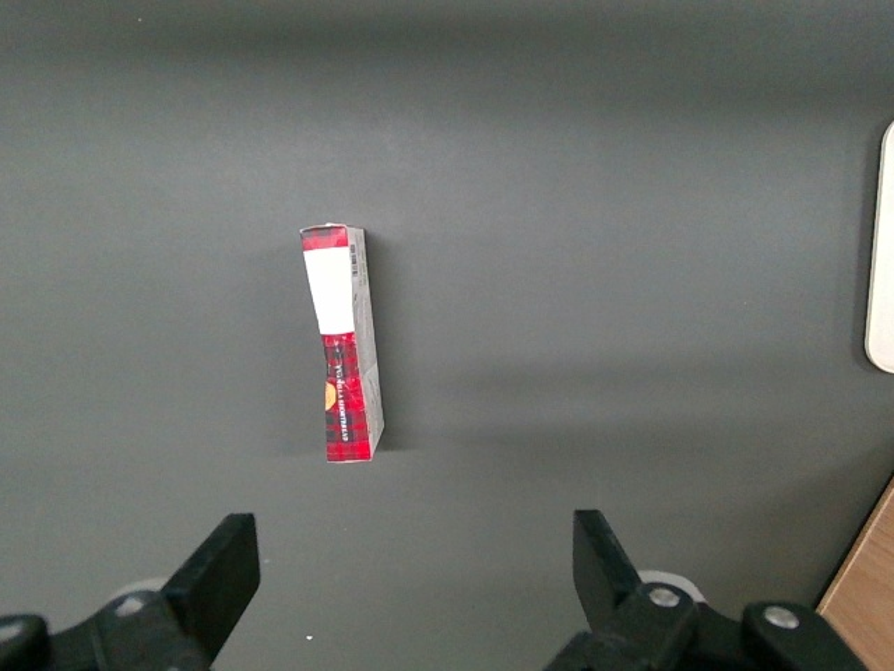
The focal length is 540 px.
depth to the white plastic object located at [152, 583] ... 60.4 centimeters
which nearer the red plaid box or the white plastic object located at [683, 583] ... the red plaid box
